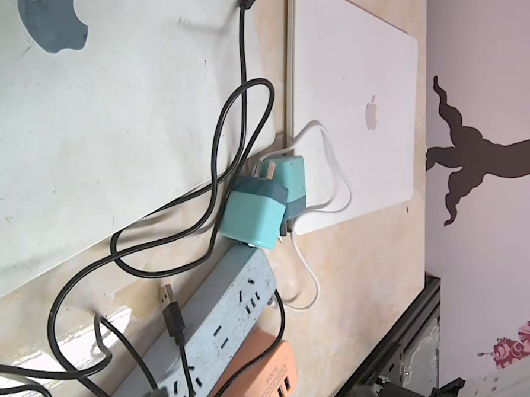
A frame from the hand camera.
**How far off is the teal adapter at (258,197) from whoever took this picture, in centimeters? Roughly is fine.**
~28 centimeters.

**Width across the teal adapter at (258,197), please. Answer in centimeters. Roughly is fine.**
~4 centimeters.

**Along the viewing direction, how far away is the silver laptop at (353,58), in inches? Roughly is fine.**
~17 inches.

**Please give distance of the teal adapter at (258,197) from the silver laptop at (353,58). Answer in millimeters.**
~220 millimeters.

